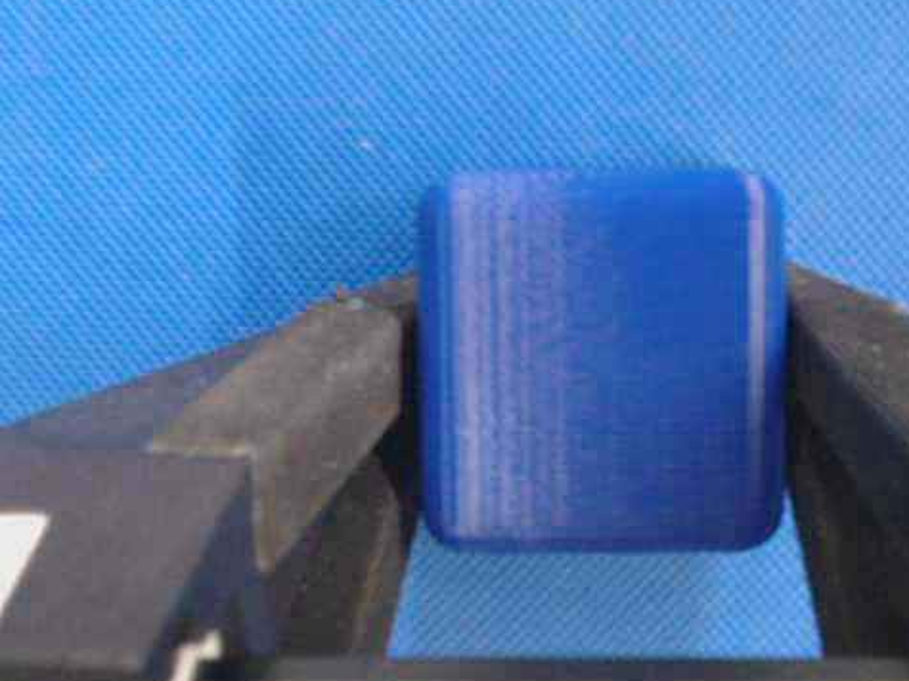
Across, is the blue block at (601,358) bigger than 3.4 inches? Return a boolean.
False

How far is the blue block at (601,358) from me, looking through this camera? No need to be exact. Say it as you would aloud.
Five inches

